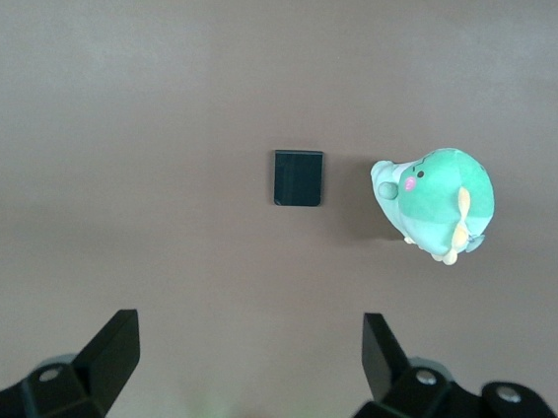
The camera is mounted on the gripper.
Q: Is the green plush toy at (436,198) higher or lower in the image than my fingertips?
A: Higher.
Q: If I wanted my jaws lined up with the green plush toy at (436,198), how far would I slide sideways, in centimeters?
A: Right by 18.3 cm.
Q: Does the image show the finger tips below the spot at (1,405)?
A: No.
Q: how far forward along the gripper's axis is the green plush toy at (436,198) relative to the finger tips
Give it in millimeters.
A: 251 mm.
